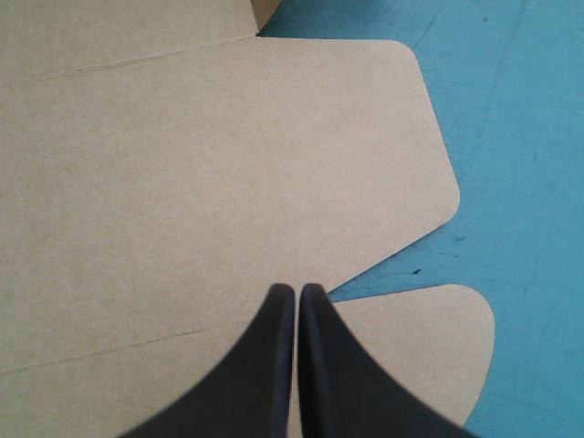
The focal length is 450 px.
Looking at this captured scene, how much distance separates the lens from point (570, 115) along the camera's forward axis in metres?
0.293

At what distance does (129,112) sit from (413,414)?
0.883ft

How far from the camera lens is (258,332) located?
9.2cm

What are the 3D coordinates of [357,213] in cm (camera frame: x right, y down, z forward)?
(4.0, 0.9, 27.4)

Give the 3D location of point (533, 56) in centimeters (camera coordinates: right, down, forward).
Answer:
(16.2, -9.5, 30.4)

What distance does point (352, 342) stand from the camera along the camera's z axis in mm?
89

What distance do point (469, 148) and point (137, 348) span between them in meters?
0.232

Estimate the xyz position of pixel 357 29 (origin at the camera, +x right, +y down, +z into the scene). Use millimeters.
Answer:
(46, -115, 310)

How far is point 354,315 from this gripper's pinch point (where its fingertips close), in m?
0.145

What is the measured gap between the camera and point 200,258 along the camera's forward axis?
265 millimetres

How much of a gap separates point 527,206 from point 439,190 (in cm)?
5.4

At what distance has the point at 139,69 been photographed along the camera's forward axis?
29.8 centimetres

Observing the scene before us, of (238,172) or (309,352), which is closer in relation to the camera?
(309,352)

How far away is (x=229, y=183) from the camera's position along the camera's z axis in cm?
27.8

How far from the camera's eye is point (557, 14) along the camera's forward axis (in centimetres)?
31.3

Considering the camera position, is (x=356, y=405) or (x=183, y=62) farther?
(x=183, y=62)

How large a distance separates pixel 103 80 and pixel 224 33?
8.5cm

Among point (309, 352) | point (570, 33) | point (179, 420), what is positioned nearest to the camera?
point (179, 420)

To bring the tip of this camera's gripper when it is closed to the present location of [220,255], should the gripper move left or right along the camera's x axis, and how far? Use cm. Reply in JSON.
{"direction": "left", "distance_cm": 4.3}

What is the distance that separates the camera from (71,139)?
0.933ft

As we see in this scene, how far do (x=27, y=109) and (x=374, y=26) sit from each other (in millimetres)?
234

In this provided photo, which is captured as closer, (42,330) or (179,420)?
(179,420)

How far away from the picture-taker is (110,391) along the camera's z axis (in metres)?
0.245

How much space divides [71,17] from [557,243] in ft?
1.130

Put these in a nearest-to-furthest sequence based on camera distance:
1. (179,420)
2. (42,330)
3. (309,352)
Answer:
(179,420) < (309,352) < (42,330)

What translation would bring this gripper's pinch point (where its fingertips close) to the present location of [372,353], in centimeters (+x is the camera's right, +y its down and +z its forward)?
(4.5, 5.5, 13.1)

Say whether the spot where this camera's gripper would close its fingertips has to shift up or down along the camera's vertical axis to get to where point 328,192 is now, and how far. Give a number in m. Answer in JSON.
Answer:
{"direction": "up", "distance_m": 0.035}
